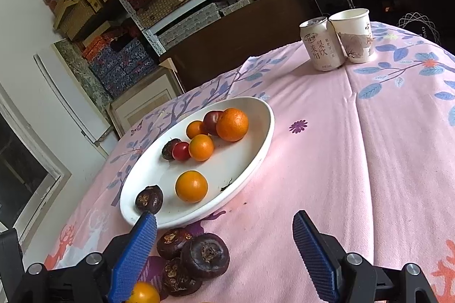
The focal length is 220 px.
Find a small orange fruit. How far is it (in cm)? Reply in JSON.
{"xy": [190, 184], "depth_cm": 24.2}
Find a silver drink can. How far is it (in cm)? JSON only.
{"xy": [324, 46], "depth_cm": 31.3}
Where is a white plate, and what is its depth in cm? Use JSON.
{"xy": [233, 163], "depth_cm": 28.3}
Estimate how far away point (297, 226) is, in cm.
10.5
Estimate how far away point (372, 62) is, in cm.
28.4
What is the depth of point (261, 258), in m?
0.173
